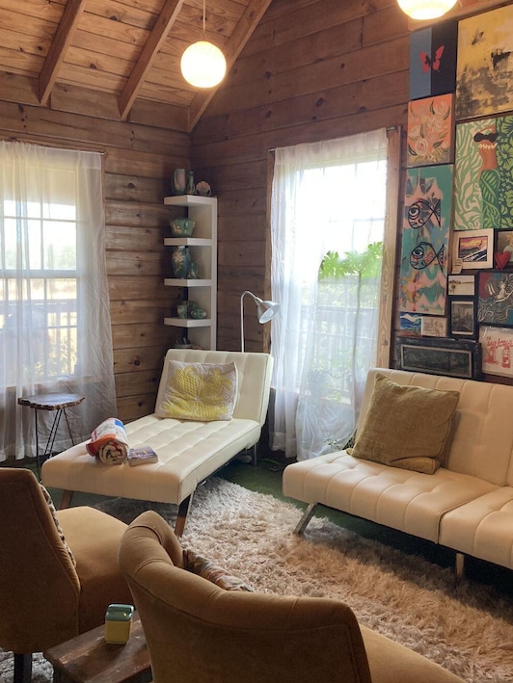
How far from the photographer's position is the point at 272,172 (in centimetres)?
460

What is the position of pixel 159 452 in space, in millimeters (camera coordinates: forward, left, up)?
(3567, 518, -593)

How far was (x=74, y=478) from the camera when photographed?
11.1 ft

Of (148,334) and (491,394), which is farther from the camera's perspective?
(148,334)

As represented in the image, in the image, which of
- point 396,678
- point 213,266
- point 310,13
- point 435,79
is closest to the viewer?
point 396,678

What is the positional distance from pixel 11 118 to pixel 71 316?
1343 millimetres

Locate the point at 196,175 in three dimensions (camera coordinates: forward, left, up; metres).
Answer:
(5.28, 0.48, 1.32)

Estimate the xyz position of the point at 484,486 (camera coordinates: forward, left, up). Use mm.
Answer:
(3039, -1049, -670)

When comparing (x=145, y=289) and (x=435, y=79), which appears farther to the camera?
(x=145, y=289)

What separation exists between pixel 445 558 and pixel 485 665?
0.86 metres

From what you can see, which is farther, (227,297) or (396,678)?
(227,297)

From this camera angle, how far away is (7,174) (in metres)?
4.25

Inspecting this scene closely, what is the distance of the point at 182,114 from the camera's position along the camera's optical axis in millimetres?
5241

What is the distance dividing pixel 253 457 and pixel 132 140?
249 centimetres

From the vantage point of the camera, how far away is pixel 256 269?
4.85 metres

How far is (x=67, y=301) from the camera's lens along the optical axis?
183 inches

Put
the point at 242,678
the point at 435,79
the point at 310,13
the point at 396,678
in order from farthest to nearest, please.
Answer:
1. the point at 310,13
2. the point at 435,79
3. the point at 396,678
4. the point at 242,678

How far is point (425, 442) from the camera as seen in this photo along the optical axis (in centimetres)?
324

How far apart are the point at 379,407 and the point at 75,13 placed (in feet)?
9.49

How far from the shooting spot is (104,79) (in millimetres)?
4668

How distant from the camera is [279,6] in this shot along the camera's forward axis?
14.8ft

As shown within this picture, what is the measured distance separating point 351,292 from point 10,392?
2308 millimetres

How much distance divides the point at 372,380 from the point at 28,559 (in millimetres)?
2273
